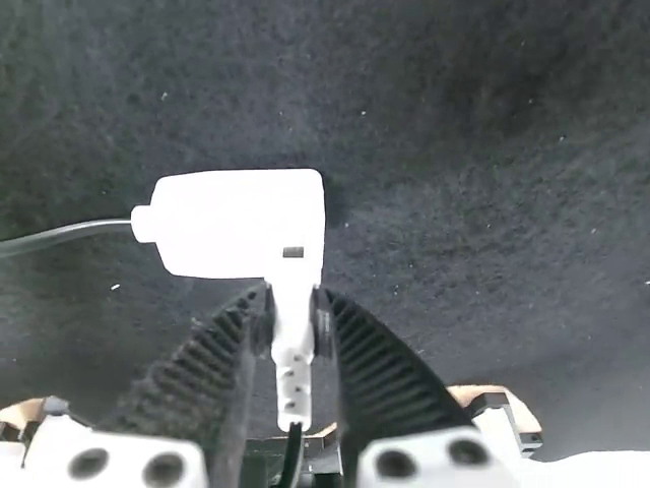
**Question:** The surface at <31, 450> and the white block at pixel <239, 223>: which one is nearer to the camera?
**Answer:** the white block at pixel <239, 223>

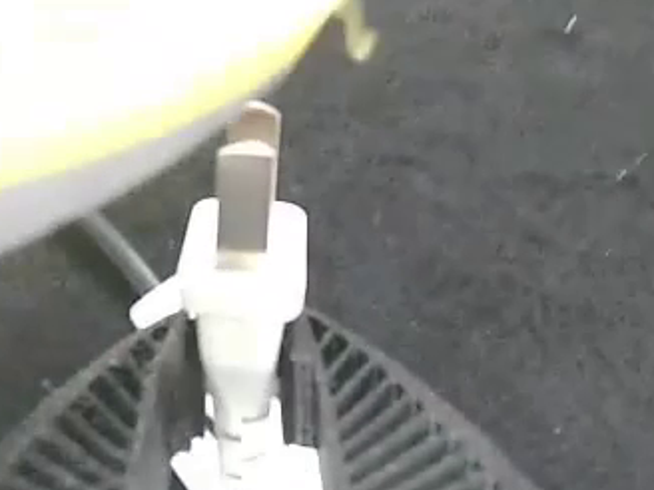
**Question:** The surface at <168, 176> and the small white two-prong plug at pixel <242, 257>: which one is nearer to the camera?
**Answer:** the small white two-prong plug at pixel <242, 257>

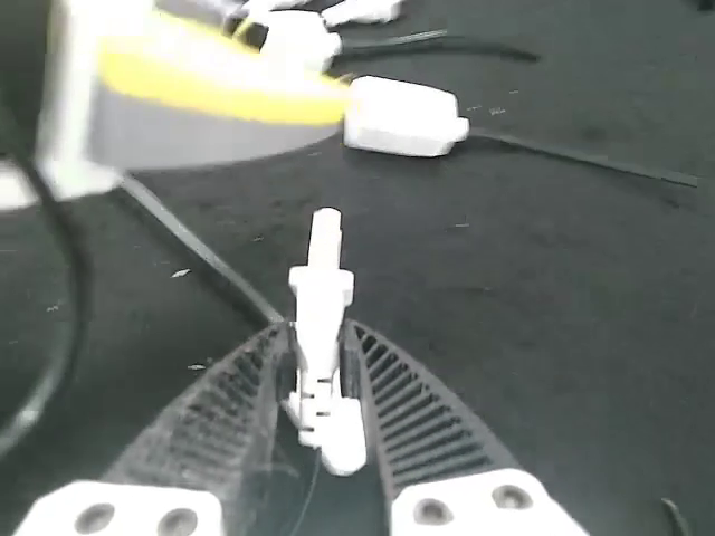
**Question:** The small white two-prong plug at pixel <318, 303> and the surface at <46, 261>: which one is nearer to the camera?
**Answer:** the small white two-prong plug at pixel <318, 303>

